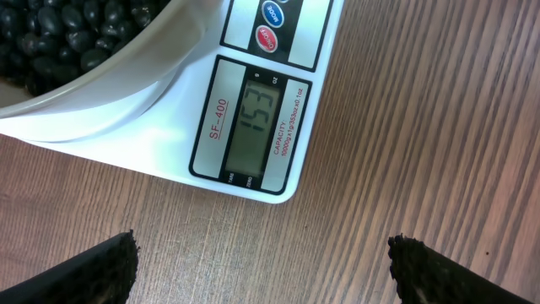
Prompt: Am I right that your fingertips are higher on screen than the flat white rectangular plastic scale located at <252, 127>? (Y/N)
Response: N

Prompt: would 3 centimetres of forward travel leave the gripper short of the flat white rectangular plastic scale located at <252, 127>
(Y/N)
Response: Y

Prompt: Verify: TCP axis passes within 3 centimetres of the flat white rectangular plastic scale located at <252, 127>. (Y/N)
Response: Y

